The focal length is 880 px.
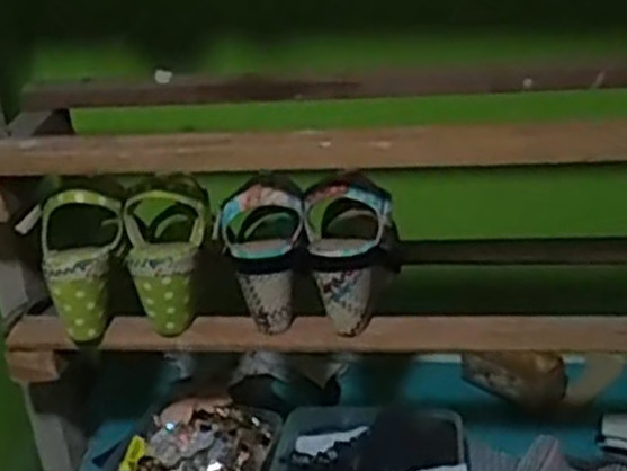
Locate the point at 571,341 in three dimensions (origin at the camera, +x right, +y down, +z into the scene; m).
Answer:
(0.237, 0.098, 0.818)

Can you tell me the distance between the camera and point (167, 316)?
84.8 cm

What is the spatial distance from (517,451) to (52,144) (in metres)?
0.680

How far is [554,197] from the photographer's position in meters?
1.026

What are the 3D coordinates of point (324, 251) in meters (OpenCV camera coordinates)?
(0.010, 0.015, 0.800)

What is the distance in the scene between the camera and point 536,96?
86.7 cm

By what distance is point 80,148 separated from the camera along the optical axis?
78.7cm

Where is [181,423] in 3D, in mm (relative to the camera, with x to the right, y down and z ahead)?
(-151, 214, 1025)

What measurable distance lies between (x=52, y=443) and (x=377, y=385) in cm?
41.4

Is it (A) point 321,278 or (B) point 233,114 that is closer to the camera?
(A) point 321,278

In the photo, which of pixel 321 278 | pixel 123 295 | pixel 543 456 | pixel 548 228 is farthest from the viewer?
pixel 548 228

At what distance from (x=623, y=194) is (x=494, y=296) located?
192 mm

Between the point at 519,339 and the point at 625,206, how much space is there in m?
0.328

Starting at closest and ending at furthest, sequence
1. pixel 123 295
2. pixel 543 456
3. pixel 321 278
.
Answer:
pixel 321 278 → pixel 123 295 → pixel 543 456

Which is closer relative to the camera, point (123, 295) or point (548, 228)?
point (123, 295)

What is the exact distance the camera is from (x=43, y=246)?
0.855 m

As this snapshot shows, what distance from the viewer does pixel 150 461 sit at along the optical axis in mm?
974

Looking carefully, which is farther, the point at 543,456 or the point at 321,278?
the point at 543,456

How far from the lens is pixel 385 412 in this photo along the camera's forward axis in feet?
3.217

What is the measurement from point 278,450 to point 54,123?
442 millimetres

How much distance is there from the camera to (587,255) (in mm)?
971

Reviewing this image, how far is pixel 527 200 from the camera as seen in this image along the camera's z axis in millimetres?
1034

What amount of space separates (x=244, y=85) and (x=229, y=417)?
1.257 feet
